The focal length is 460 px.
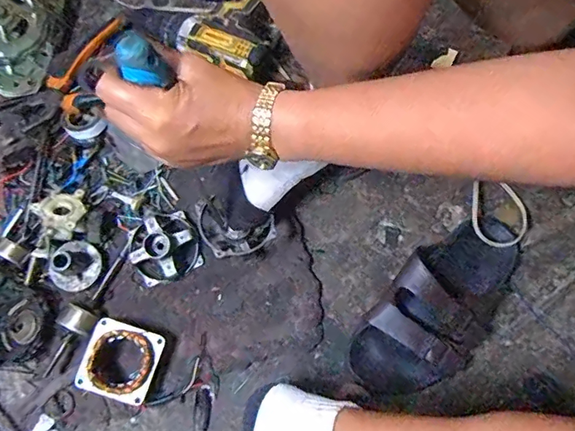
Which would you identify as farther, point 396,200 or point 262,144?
point 396,200

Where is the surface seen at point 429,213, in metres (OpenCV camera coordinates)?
(0.180, -0.002, 0.578)

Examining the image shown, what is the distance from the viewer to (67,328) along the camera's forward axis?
497 millimetres

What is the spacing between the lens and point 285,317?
1.777 feet

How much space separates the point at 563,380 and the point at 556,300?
9.0cm

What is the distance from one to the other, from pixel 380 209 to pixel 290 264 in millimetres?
134

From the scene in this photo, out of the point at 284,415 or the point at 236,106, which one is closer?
the point at 236,106

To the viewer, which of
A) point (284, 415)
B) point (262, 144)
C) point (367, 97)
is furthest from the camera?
point (284, 415)

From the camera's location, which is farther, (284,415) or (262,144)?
(284,415)

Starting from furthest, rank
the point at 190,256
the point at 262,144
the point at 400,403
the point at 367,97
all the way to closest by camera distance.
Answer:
the point at 190,256 → the point at 400,403 → the point at 262,144 → the point at 367,97

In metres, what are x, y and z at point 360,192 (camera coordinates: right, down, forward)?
(0.092, -0.029, 0.579)

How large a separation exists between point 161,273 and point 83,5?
0.406 meters

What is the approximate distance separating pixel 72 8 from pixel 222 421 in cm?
58.4

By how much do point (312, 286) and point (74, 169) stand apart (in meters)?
0.332

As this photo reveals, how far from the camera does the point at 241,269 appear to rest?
553 mm

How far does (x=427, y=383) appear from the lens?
19.69 inches

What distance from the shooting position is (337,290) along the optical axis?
552 millimetres

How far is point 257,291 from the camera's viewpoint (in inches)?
21.54

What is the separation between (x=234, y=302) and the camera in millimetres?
543

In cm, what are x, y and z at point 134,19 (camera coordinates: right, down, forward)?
(-21.0, -27.0, 62.8)

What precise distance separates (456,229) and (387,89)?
0.309 m

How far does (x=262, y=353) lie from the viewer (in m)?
0.531

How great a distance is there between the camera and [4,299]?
0.548m
